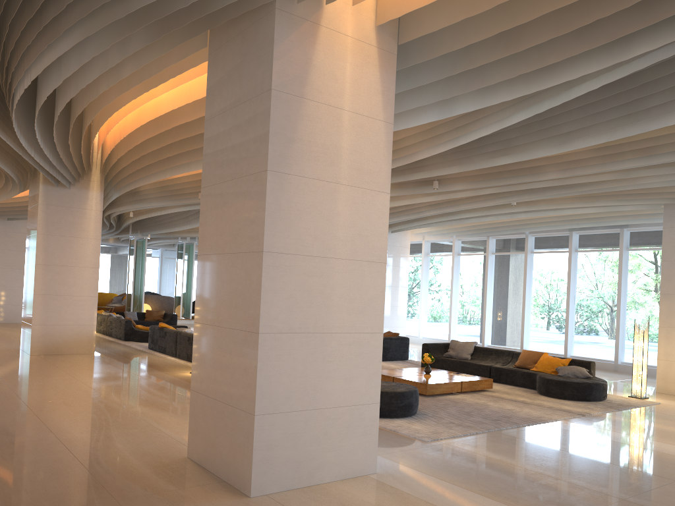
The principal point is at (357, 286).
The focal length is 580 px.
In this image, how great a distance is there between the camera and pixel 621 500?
15.8ft

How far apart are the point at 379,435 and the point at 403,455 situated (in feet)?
2.72

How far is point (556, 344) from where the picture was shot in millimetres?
15804

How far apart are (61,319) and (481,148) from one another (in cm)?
936

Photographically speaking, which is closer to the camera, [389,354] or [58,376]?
[58,376]

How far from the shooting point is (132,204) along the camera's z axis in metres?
14.9

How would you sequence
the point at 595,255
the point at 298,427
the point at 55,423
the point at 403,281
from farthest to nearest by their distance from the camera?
the point at 403,281
the point at 595,255
the point at 55,423
the point at 298,427

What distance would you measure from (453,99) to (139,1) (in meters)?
3.26

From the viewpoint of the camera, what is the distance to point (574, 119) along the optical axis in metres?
6.96

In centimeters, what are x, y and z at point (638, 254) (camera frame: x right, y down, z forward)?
(680, -78, 1417)

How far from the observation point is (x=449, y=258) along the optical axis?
62.4 feet

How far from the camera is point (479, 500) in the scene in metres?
4.63

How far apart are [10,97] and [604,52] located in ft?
20.3

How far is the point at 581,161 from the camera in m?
8.42

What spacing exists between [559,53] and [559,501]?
3646 mm

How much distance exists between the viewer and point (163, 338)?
13251 millimetres

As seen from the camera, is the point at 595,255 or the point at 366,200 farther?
the point at 595,255

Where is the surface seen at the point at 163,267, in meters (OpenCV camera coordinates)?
(-10.33, -1.04, 31.03)

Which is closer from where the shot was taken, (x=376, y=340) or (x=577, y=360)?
(x=376, y=340)

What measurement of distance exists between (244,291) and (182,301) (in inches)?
839

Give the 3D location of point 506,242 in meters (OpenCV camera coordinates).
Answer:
(4.40, -1.30, 17.28)

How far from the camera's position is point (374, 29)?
16.7 feet

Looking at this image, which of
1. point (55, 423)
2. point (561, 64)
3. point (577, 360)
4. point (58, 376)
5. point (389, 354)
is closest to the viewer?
point (561, 64)
